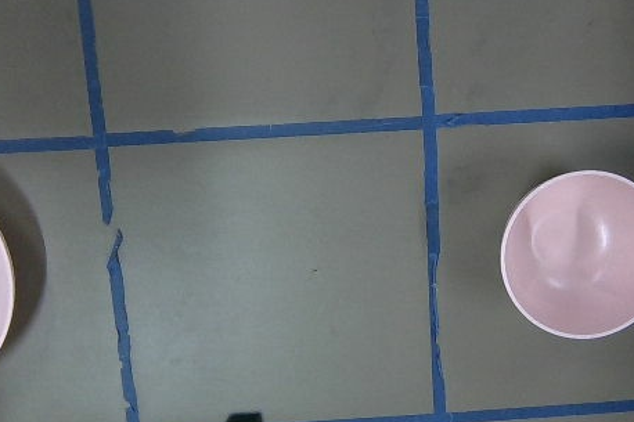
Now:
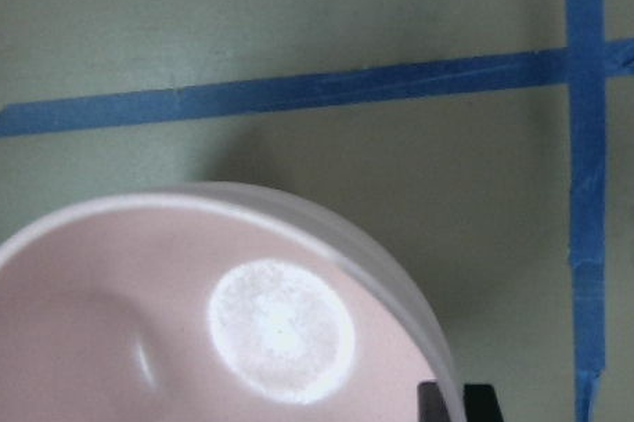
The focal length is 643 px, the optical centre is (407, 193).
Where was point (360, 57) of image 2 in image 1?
[345, 116]
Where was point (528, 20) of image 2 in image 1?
[407, 106]
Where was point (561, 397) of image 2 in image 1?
[422, 266]
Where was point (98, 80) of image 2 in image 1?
[239, 120]
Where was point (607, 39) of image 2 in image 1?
[435, 114]
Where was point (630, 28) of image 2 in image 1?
[443, 110]
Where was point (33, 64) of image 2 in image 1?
[212, 112]
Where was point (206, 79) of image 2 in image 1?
[284, 122]
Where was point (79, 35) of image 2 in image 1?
[234, 102]
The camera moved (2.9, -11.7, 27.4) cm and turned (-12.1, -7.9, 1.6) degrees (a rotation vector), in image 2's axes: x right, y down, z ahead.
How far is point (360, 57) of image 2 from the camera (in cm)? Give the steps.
In image 1: (345, 116)
Lens distortion: small
Corrected for the turn = (345, 116) rotated by (12.1, 7.9, -1.6) degrees = (429, -26)
Disparity in y = -26 - 57 = -83 px
Pixels from centre = -26 - 193 = -219 px
Depth = (focal length * move down - pixels from centre * move ahead) / disparity = (643 * (-11.7) - (-219) * 27.4) / (-83) = (-7523.1 - (-6000.6)) / (-83) = -1522.5 / (-83) = 18.3 cm
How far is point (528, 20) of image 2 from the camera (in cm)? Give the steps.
In image 1: (407, 106)
Lens distortion: small
Corrected for the turn = (407, 106) rotated by (12.1, 7.9, -1.6) degrees = (494, -42)
Disparity in y = -42 - 20 = -62 px
Pixels from centre = -42 - 193 = -235 px
Depth = (focal length * move down - pixels from centre * move ahead) / disparity = (643 * (-11.7) - (-235) * 27.4) / (-62) = (-7523.1 - (-6439)) / (-62) = -1084.1 / (-62) = 17.5 cm
